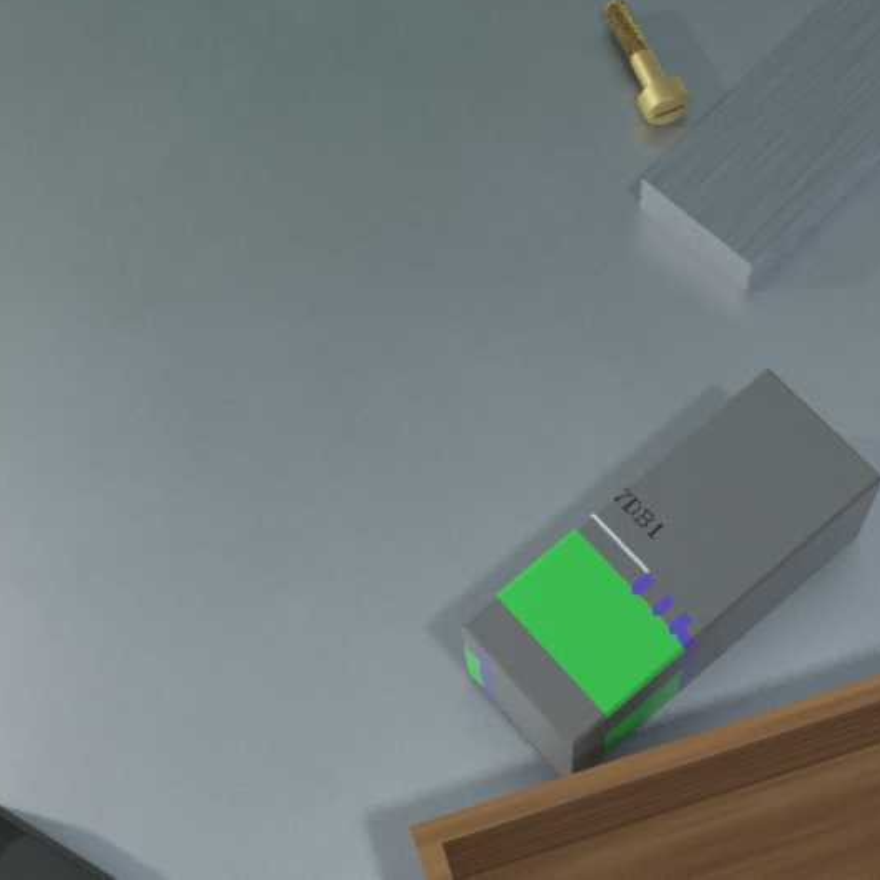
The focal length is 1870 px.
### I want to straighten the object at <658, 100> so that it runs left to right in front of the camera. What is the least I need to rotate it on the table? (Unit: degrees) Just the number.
68

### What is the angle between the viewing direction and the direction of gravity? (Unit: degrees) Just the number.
23

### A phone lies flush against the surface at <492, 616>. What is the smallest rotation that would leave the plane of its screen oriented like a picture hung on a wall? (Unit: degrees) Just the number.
89

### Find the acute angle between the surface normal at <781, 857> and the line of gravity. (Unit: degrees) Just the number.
0

